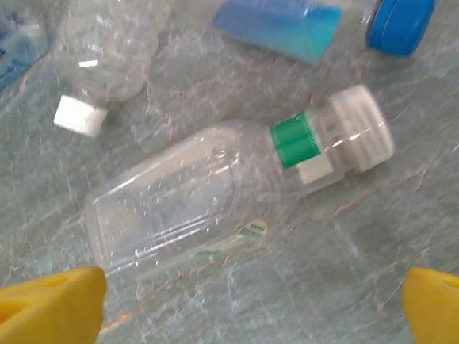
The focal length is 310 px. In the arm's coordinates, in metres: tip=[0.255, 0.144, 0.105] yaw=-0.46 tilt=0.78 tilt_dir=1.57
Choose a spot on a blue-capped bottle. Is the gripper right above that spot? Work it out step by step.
Blue-capped bottle: pixel (303, 18)
Spot straight below the gripper: (319, 261)
Error right in the picture ≈ 0.008 m (measured parallel to the ground, though from here the point appears left of the landing spot)
Error up in the picture ≈ 0.121 m
Picture right, in the arm's axes = (cos(yaw), sin(yaw)) = (cos(-0.46), sin(-0.46)) = (0.896, -0.444)
Picture up, in the arm's axes = (-sin(yaw), cos(yaw)) = (0.444, 0.896)
Move = error right * picture right + error up * picture up = 0.008 * (0.896, -0.444) + 0.121 * (0.444, 0.896) = (0.061, 0.105) m
New position = tip + move = (0.255, 0.144) + (0.061, 0.105) = (0.316, 0.249) m
Distance to move = sqrt(0.061^2 + 0.105^2) = 0.121 m
Lined up (within 0.02 m)? 0.121 >= 0.02, so no
